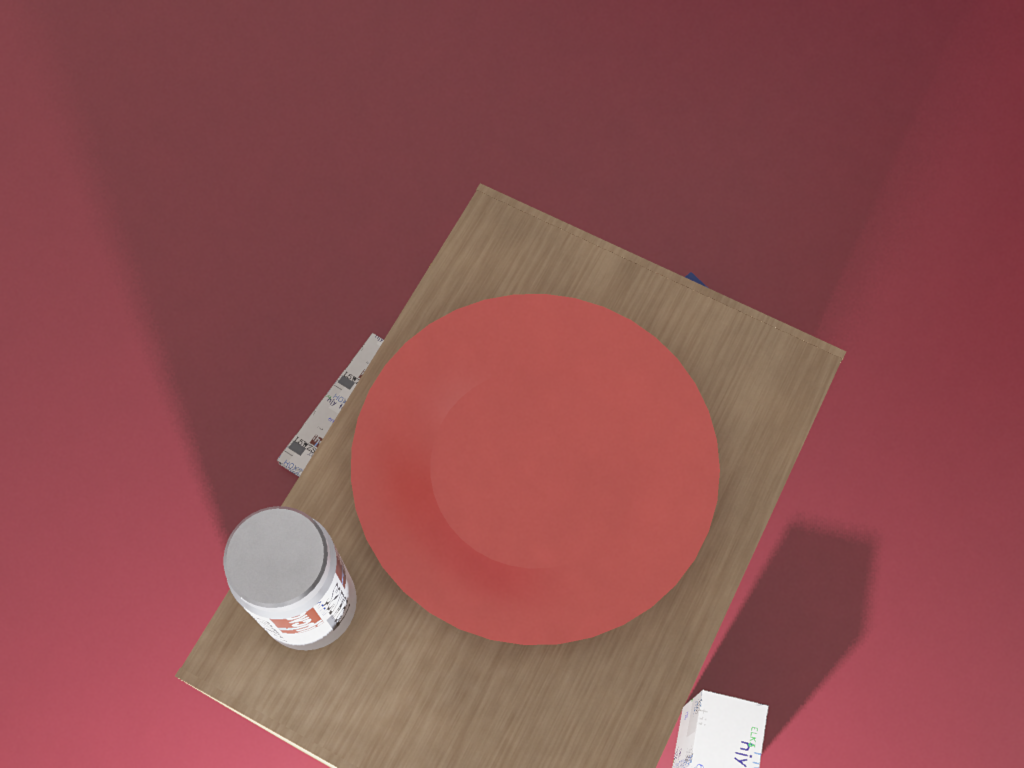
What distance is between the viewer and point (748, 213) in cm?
148.0

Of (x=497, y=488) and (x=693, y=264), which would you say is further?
(x=693, y=264)

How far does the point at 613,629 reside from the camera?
771mm

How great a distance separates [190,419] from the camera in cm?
137.0

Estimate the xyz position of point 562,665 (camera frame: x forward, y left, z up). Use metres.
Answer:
(0.762, -0.032, -0.180)

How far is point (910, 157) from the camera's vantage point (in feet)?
4.966

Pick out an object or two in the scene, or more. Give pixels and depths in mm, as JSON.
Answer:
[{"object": "jar", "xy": [290, 577], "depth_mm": 651}]

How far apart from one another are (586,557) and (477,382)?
0.144 metres

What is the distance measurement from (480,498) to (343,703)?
0.158 m

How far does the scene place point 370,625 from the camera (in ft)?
2.527

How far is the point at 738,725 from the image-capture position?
1.118 meters

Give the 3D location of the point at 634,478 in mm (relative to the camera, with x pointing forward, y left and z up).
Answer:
(805, -83, -64)

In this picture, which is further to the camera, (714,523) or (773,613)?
(773,613)

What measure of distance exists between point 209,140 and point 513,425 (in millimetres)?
862

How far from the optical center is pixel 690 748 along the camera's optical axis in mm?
1128

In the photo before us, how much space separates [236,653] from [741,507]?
1.132 ft

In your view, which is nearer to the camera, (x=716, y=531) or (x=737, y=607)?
(x=716, y=531)

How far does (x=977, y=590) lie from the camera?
1.305 metres
